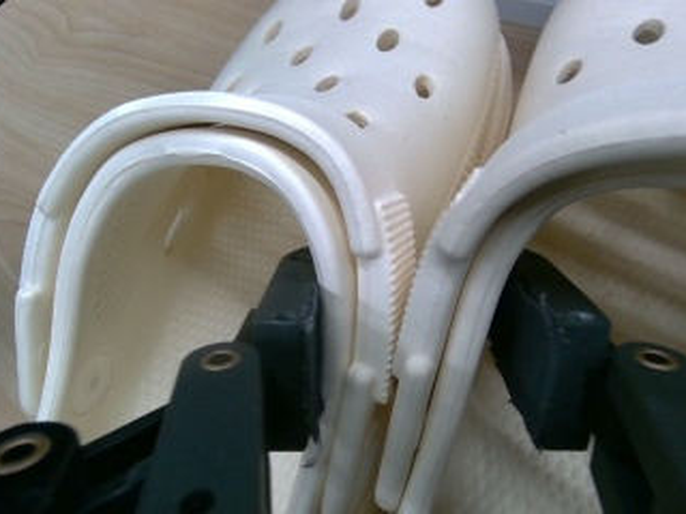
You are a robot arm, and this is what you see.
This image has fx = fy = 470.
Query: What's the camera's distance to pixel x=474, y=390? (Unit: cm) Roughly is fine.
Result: Looks like 15 centimetres.
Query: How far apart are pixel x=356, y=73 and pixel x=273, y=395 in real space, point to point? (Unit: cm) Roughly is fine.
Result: 7 centimetres or so.
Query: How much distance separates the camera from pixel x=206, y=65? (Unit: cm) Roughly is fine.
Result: 26 centimetres, roughly.
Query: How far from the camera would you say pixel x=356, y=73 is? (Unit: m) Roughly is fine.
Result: Estimated at 0.10 metres.
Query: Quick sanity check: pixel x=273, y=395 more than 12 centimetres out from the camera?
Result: no
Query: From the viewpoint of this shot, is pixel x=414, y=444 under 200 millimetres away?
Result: yes
